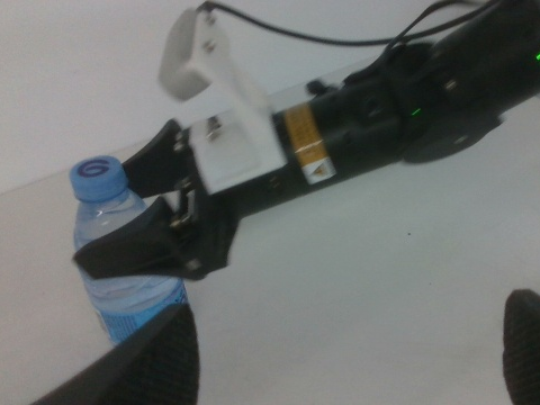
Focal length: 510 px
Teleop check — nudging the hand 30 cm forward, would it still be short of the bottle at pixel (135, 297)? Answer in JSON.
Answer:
{"estimate": false}
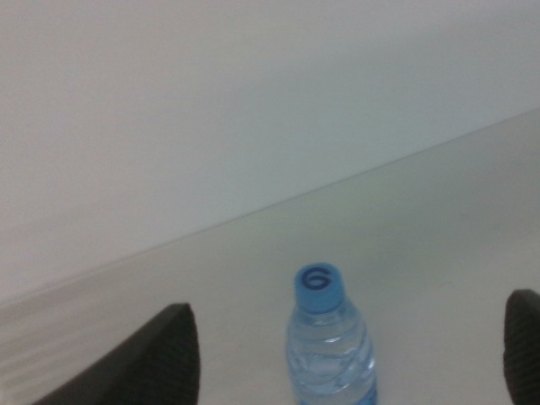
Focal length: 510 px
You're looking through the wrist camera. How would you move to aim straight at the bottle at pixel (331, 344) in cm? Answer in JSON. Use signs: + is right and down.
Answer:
{"right_cm": -0.9, "down_cm": 13.1}
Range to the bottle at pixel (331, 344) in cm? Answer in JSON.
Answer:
{"estimate_cm": 32.9}
